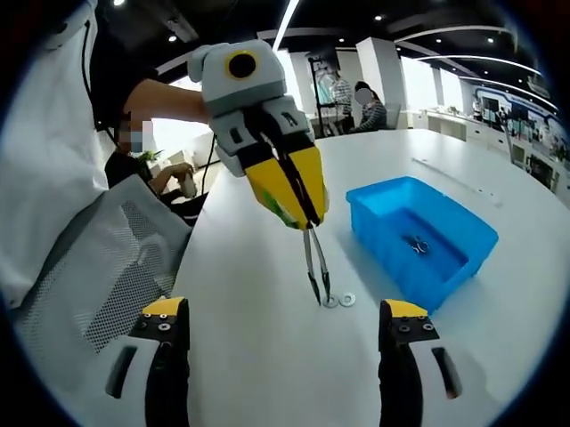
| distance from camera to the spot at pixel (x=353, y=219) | 22.8 centimetres. |
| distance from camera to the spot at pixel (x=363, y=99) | 174.7 centimetres. |
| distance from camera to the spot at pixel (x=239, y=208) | 36.5 centimetres. |
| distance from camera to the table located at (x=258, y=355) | 12.7 centimetres. |
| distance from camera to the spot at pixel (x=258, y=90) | 13.7 centimetres. |
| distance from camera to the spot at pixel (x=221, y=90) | 12.6 centimetres. |
